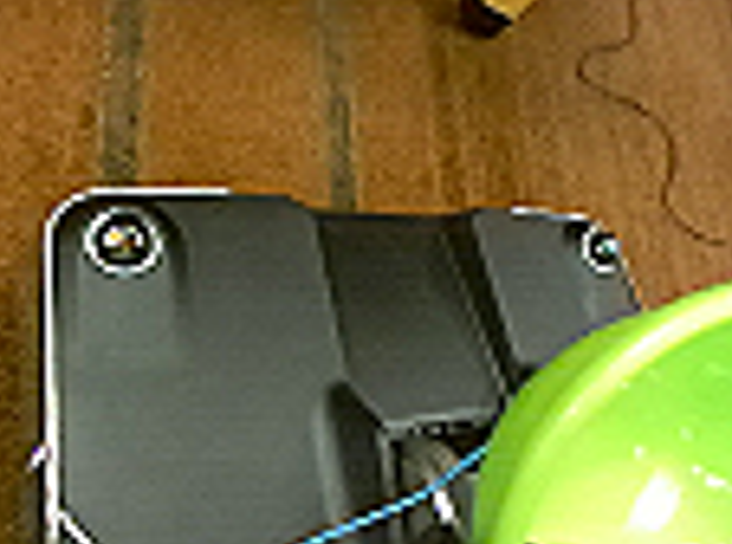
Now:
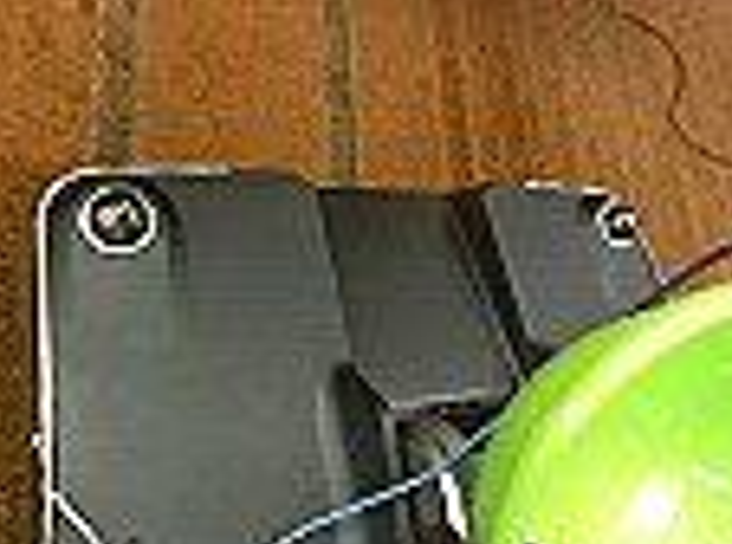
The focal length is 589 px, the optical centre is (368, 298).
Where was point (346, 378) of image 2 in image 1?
[341, 398]
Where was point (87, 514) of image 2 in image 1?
[93, 534]
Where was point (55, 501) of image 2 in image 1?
[61, 521]
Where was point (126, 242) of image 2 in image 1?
[132, 262]
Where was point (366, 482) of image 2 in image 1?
[360, 502]
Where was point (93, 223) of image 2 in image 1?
[99, 244]
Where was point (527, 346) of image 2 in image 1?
[514, 366]
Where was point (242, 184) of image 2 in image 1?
[243, 206]
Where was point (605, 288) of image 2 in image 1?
[589, 313]
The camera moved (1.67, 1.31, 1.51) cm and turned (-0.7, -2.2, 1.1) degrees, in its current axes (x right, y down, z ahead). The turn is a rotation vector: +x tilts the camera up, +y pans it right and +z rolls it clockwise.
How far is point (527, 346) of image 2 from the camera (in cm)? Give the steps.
In image 1: (514, 366)
Lens distortion: small
Corrected for the turn = (514, 366) rotated by (0.7, 2.2, -1.1) degrees = (539, 356)
Shift in x = 539 - 527 = 12 px
Pixels from centre = 539 - 368 = 171 px
Depth = (focal length × move right - pixels from centre × move ahead) / shift = (589 × 1.67 - 171 × 1.51) / 12 = (983.63 - 258.21) / 12 = 725.42 / 12 = 60.5 cm
